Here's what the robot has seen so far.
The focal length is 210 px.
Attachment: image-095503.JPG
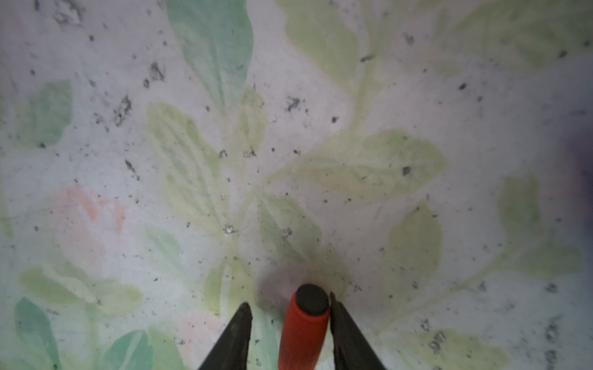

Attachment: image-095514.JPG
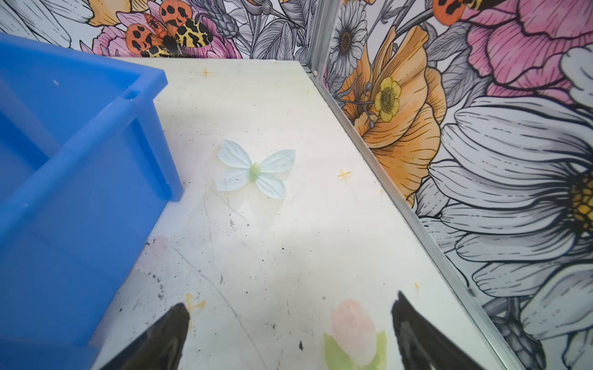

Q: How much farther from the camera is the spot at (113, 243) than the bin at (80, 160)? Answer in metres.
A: 0.043 metres
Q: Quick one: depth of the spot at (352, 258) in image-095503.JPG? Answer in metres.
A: 0.094 metres
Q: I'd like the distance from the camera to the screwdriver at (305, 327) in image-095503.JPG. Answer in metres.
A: 0.085 metres
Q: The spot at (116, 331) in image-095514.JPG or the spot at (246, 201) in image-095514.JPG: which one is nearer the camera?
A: the spot at (116, 331) in image-095514.JPG
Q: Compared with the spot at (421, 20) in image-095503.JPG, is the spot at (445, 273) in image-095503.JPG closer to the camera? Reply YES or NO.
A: NO
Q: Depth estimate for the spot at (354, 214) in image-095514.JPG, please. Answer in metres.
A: 0.252 metres
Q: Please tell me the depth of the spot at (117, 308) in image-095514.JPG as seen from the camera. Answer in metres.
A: 0.159 metres
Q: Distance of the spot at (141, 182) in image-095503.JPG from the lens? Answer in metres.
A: 0.092 metres
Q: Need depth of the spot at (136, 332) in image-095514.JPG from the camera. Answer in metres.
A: 0.153 metres
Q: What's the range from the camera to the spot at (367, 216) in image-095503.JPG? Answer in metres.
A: 0.089 metres
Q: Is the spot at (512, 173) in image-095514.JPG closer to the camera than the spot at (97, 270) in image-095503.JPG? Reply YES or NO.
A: NO
